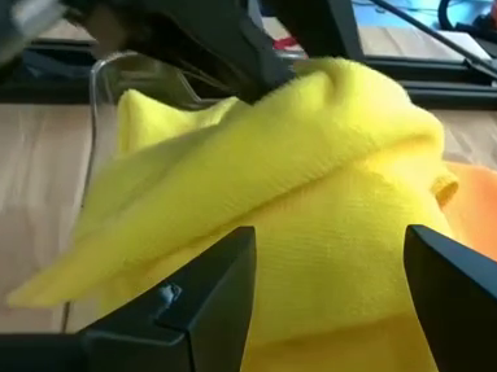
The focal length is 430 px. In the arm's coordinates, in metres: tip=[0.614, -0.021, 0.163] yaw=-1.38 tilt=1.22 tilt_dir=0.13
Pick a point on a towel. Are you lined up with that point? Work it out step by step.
Towel: pixel (313, 165)
Spot straight below the gripper: (330, 277)
Error right in the picture ≈ -0.009 m
Error up in the picture ≈ 0.017 m
Picture right, in the arm's axes = (cos(yaw), sin(yaw)) = (cos(-1.38), sin(-1.38)) = (0.190, -0.982)
Picture up, in the arm's axes = (-sin(yaw), cos(yaw)) = (0.982, 0.190)
Move = error right × picture right + error up × picture up = -0.009 × (0.190, -0.982) + 0.017 × (0.982, 0.190) = (0.015, 0.012) m
Target = tip + move = (0.614, -0.021) + (0.015, 0.012) = (0.629, -0.009) m
Distance to move = √(0.015² + 0.012²) = 0.019 m
Lined up (within 0.02 m)? 0.019 < 0.02, so yes
